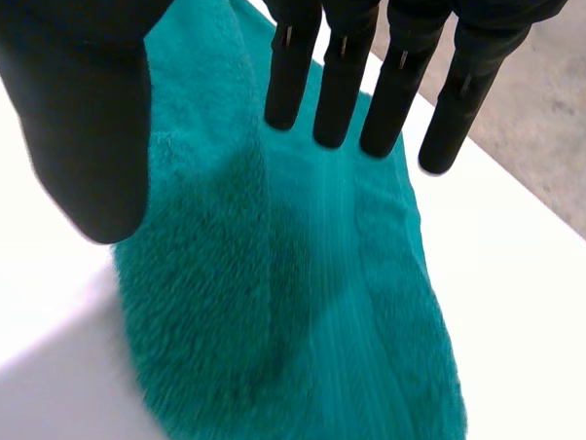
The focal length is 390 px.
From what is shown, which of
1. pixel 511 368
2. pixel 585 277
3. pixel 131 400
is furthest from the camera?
pixel 585 277

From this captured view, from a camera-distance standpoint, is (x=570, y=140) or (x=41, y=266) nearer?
(x=41, y=266)

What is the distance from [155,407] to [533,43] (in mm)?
567

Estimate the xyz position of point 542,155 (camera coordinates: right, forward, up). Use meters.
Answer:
(0.342, 0.526, 0.089)

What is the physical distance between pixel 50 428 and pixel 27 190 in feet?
0.31

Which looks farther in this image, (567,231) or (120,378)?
(567,231)

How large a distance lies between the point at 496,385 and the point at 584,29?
438 mm

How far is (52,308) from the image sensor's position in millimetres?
142

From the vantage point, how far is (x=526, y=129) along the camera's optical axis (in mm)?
523

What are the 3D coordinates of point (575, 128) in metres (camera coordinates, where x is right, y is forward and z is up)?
(0.363, 0.493, 0.118)

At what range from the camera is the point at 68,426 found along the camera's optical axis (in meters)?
0.12

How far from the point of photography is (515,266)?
35.3cm

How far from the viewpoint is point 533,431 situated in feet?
0.76

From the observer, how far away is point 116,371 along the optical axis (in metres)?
0.14

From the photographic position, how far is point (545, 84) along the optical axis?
19.28 inches

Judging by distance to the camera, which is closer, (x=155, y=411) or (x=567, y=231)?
(x=155, y=411)

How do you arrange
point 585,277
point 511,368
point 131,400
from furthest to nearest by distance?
point 585,277 > point 511,368 > point 131,400

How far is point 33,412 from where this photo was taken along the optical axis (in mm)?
124

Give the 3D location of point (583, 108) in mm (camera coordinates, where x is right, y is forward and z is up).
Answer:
(362, 479, 139)

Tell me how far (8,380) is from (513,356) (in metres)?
0.29

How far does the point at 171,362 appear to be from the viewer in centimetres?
14.8

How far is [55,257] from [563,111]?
0.58 meters

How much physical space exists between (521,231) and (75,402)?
0.43m
